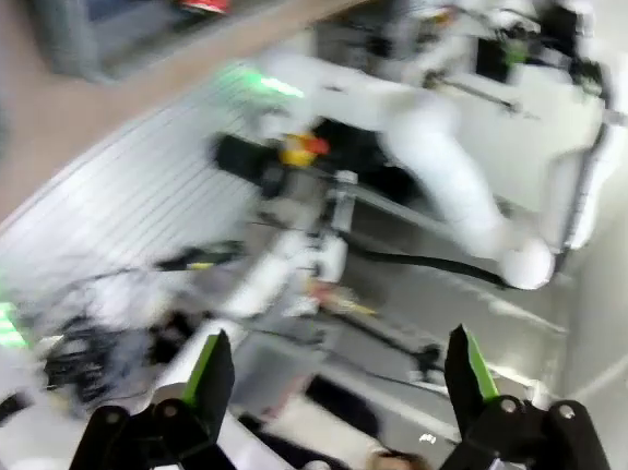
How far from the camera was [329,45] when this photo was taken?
95.00 inches

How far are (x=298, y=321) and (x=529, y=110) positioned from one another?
2.863 metres

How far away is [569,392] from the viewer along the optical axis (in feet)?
8.079

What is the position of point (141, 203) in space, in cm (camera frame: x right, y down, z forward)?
(-30.1, -5.5, 64.4)

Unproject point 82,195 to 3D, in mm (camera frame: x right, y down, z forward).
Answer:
(-345, -59, 519)

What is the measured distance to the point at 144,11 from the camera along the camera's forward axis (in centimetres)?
31.8

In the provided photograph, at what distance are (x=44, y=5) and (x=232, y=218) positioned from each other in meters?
0.744

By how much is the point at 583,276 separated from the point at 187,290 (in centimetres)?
376.8

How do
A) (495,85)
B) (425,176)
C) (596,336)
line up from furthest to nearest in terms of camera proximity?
1. (495,85)
2. (596,336)
3. (425,176)

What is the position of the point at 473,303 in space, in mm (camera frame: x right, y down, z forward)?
(1364, 588, 3167)

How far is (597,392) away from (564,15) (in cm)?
267.3

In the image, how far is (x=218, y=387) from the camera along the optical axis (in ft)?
0.386

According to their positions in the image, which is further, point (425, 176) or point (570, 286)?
point (570, 286)

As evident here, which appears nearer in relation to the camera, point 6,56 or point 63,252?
point 6,56

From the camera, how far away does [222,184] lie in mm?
848

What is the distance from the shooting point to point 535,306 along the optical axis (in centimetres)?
315.3

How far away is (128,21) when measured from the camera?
30.9 centimetres

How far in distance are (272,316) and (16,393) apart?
2.667 feet

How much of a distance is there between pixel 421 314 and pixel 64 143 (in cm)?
308.6

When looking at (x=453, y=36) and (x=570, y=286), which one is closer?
(x=453, y=36)

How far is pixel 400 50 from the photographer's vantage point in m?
1.676

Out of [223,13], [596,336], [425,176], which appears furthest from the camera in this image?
[596,336]

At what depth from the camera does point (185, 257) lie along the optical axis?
2.658 ft
